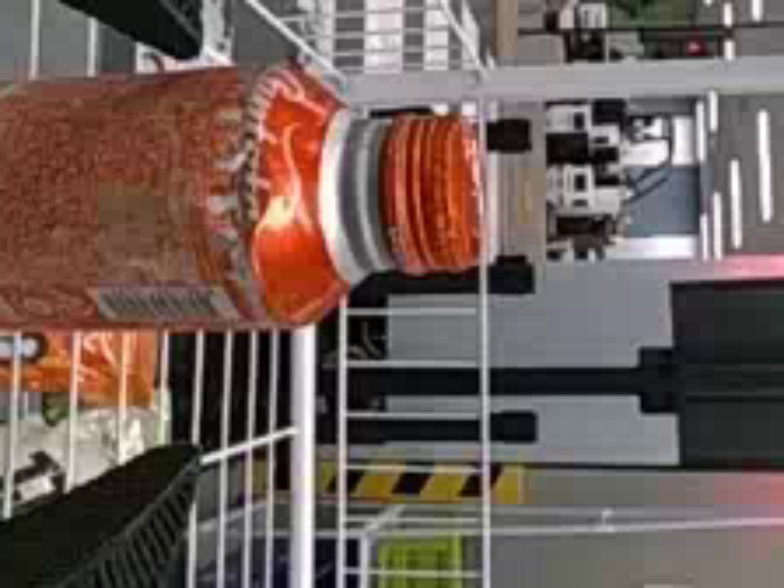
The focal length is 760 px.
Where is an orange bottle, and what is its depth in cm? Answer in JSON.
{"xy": [152, 201], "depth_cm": 16.1}
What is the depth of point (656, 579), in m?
1.90
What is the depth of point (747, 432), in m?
1.27
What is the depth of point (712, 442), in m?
1.28
